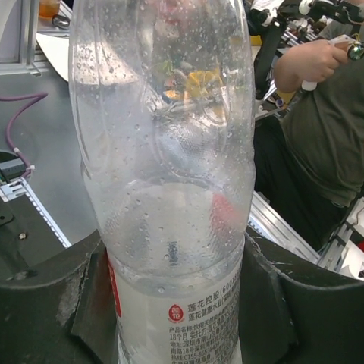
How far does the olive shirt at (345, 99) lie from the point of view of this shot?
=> The olive shirt at (345, 99) sits about 82.6 centimetres away.
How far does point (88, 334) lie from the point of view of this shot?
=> Point (88, 334) sits about 8.4 centimetres away.
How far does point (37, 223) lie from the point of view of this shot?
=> Point (37, 223) sits about 45.9 centimetres away.
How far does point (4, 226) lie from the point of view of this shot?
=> Point (4, 226) sits about 43.5 centimetres away.
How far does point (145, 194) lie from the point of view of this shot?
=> Point (145, 194) sits about 8.1 centimetres away.
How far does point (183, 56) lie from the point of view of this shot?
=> Point (183, 56) sits about 7.7 centimetres away.
